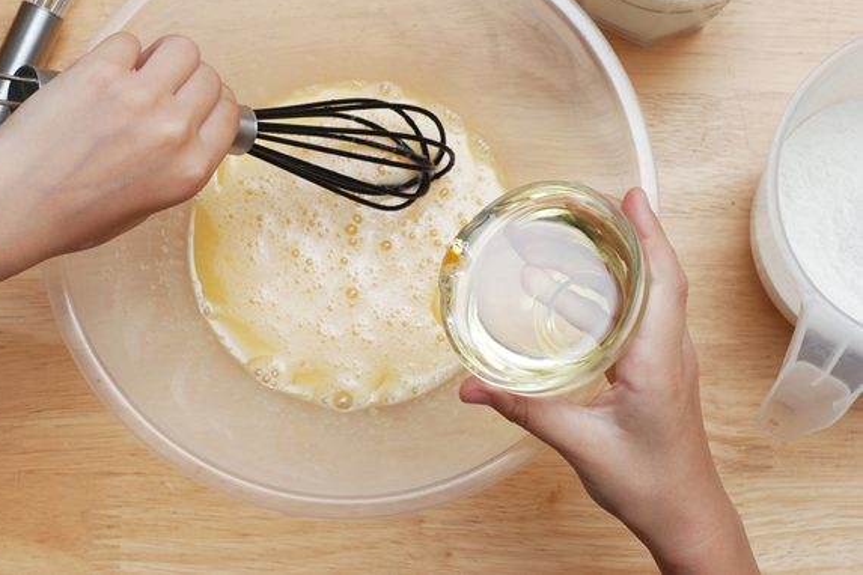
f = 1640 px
How much more remote from the camera is the glass mixing bowl @ <321, 38> than the whisk handle @ <41, 77> in cm? Tell me briefly.
Depth difference is 10.9 cm.
Tell me if the small glass bowl @ <544, 288> is beyond 30 cm from the camera.
yes
So how far away from us is the clear glass bowl rim @ <106, 378> in this picture in cm? Tell me briefly.
Roughly 66.0 cm from the viewpoint.
What's the as-the-crow-flies distance from the whisk handle @ <41, 77> to the egg batter @ <335, 271> in cm? Tell me briefly.
Best guess: 17.2 cm.
What's the distance to the egg batter @ <335, 271> from the camera position in cm? Tell me briefly.
The depth is 71.5 cm.
Find the distance between the whisk @ <323, 137> and the camera. (in cm) Tell me briefly.
It's about 70.9 cm away.
camera to the surface at <452, 76> distance pls
(in cm) Tell me briefly.
Estimated at 71.4 cm.
